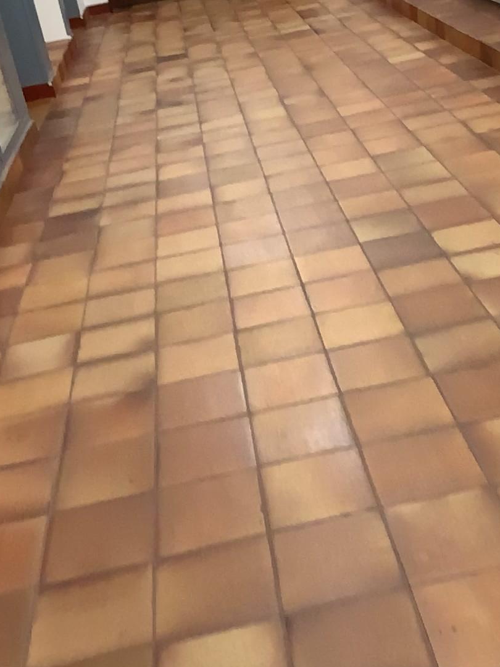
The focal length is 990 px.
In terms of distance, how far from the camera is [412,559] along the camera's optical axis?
78.2 inches

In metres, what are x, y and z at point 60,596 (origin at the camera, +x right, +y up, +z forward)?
(-0.39, -0.54, 2.10)

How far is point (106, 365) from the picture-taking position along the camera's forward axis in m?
3.02

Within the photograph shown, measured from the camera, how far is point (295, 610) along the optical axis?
1920mm

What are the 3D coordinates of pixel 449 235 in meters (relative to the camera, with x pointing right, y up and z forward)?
(0.70, 0.34, 3.42)

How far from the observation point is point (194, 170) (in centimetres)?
459

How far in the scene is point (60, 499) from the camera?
2423mm

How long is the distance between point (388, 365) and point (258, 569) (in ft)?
2.78

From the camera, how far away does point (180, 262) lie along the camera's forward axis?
3.63 meters

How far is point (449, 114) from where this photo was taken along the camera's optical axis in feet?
15.4

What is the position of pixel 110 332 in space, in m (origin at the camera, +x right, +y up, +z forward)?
(-0.45, 0.00, 3.21)

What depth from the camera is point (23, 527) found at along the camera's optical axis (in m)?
2.35

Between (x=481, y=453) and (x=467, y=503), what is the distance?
19 cm

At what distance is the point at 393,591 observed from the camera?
1.91 meters

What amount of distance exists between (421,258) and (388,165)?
1024mm
